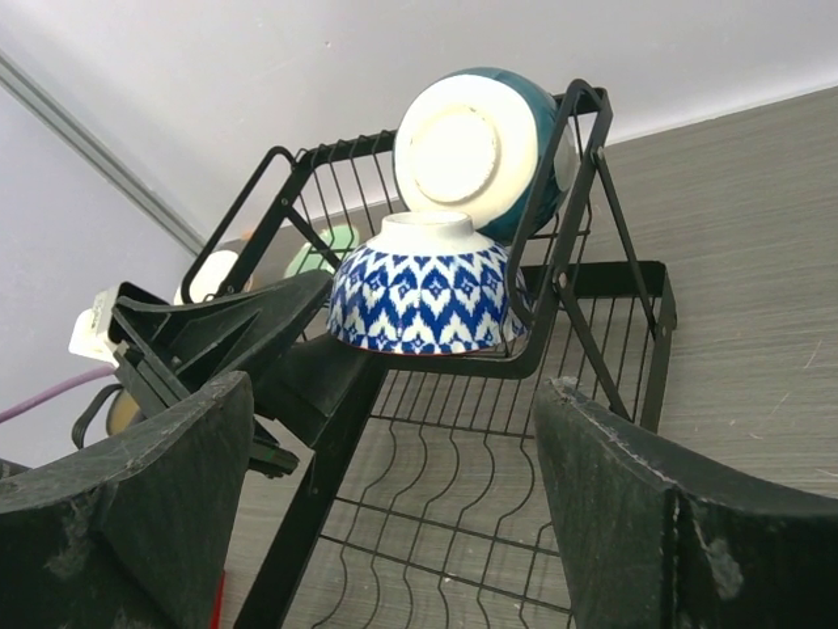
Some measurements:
Say how far the tool tip is from the bowl located at (424, 294).

About 12 cm

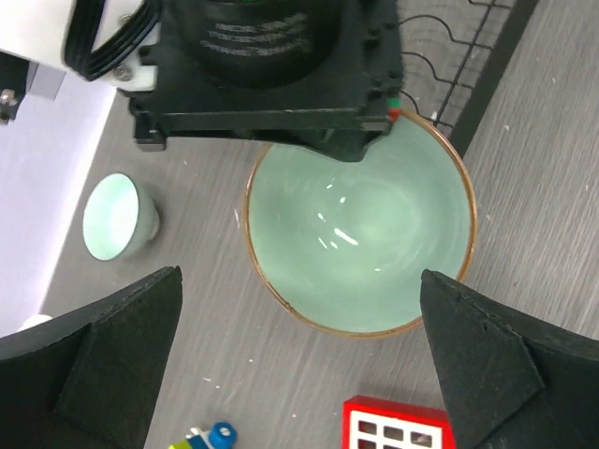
Say how far the tool tip is from the red windowed block located at (397, 426).

About 23 cm

